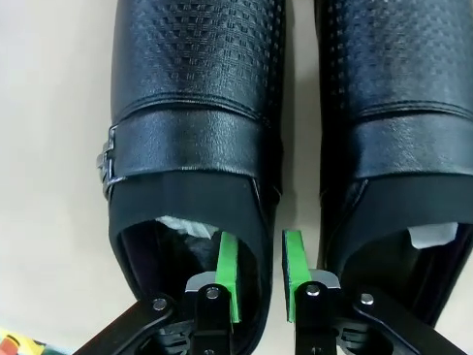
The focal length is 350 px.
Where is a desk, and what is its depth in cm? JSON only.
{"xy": [25, 108], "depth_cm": 20.5}
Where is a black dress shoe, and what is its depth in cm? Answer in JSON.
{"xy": [196, 60], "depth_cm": 12.5}
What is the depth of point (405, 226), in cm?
11.1
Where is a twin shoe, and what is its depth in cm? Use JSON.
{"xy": [404, 60], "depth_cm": 12.3}
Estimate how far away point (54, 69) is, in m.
0.195
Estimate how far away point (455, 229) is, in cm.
14.0
